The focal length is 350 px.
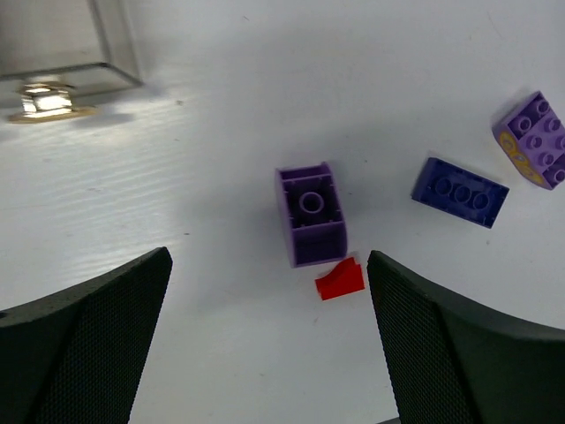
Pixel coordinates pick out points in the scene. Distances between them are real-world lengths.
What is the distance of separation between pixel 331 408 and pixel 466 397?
0.24 metres

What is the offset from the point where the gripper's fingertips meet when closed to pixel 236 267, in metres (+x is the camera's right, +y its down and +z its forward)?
(-0.025, 0.019, 0.091)

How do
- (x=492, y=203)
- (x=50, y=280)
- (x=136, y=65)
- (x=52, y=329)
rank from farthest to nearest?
(x=492, y=203) > (x=50, y=280) > (x=136, y=65) > (x=52, y=329)

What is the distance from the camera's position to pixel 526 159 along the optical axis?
23.6cm

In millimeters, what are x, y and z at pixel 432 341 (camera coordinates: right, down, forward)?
(38, 32, 86)

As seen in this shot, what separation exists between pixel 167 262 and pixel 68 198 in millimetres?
111

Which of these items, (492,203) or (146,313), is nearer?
(146,313)

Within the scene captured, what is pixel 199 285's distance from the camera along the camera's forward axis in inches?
9.43

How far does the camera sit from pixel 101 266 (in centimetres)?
22.8

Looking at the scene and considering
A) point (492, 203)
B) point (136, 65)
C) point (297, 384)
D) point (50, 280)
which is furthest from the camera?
point (297, 384)

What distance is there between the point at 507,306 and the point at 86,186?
32.6cm

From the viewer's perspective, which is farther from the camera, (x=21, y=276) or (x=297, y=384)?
(x=297, y=384)

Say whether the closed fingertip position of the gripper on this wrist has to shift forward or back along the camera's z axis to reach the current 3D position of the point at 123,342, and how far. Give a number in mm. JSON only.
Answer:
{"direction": "back", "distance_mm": 42}

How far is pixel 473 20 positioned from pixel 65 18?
25.1 cm

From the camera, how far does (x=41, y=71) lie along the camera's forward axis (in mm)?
196

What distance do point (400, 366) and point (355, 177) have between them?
0.489ft

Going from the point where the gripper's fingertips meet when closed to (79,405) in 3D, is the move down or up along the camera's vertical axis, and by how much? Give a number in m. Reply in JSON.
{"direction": "down", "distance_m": 0.030}

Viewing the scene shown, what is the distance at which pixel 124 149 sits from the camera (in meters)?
0.21

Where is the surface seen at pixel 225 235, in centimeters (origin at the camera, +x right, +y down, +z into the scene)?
(-3.8, 1.4, 23.4)

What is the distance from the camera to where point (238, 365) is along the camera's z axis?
0.845 feet

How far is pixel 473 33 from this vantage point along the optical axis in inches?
8.92

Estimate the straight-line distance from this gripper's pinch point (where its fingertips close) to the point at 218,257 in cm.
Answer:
9.6

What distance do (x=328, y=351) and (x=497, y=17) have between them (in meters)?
0.26

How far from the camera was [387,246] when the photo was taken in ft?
0.83

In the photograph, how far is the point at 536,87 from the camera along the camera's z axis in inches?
9.47

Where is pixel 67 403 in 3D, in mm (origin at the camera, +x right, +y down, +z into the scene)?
(-51, 45, 81)

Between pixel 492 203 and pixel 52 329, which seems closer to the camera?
pixel 52 329
